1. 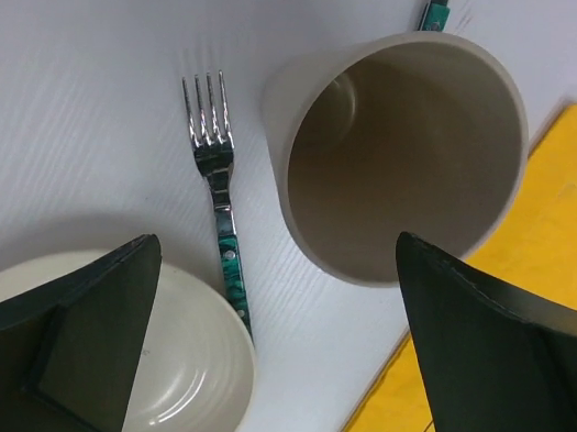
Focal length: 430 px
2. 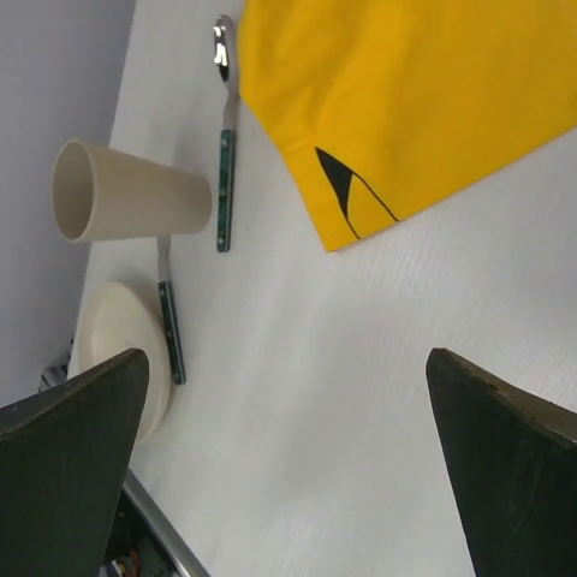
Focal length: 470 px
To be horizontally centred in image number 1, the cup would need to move left.
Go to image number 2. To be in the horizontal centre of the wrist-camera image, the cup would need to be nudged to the right.
